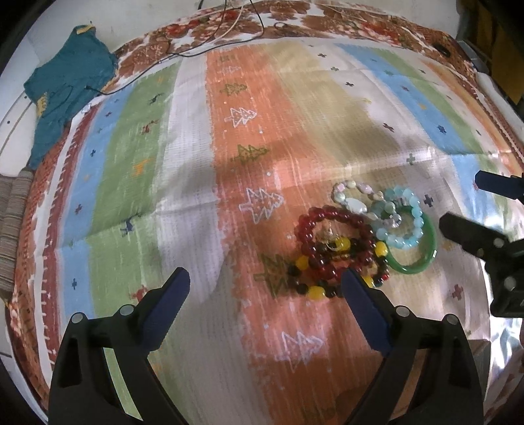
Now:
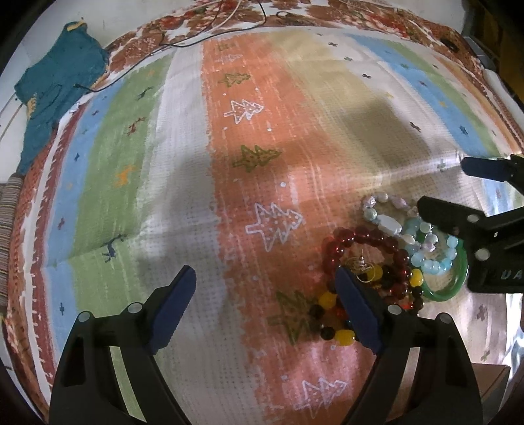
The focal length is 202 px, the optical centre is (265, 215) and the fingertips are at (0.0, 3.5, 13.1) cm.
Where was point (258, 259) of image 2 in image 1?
[247, 229]
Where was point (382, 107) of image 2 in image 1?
[358, 111]
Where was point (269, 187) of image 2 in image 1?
[258, 176]
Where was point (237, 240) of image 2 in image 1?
[232, 215]
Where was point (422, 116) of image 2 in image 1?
[397, 118]
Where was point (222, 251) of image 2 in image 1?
[220, 223]
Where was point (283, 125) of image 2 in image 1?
[271, 128]
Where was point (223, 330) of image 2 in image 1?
[218, 285]
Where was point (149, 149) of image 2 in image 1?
[162, 146]
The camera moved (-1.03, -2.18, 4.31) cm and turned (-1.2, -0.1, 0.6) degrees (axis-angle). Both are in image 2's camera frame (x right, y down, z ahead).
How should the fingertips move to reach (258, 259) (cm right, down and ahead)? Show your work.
Match in image 1: (247, 229)
Lens distortion: small
With the camera's turn undone = (247, 229) rotated by (1.2, 0.1, -0.6) degrees = (248, 225)
Disparity in y = 225 - 259 = -34 px
Pixels from centre = 225 - 215 = 10 px
Depth = (focal length × move down - pixels from centre × move ahead) / disparity = (202 × (-2.18) - 10 × 4.31) / (-34) = (-440.36 - 43.1) / (-34) = -483.46 / (-34) = 14.2 cm
Right of the camera = (x - centre x) × depth / focal length = (258 - 265) × 14.2 / 202 = -0.5 cm
Down from the camera = (y - centre y) × depth / focal length = (259 - 215) × 14.2 / 202 = 3.1 cm
Offset = (right, down, depth) - fingertips = (-0.5, 3.1, 14.2) - (0.0, 3.5, 13.1) = (-0.5, -0.4, 1.1) cm
Between the fingers? maybe
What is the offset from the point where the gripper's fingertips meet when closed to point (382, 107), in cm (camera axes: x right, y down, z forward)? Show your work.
Match in image 1: (358, 111)
Lens distortion: too large to triangulate
Estimated depth ≈ 18.6 cm
Right of the camera ≈ 14.0 cm
Down from the camera ≈ -13.0 cm
Offset = (right, down, depth) - fingertips = (14.0, -13.0, 18.6) - (0.0, 3.5, 13.1) = (14.0, -16.5, 5.5) cm
Between the fingers? no
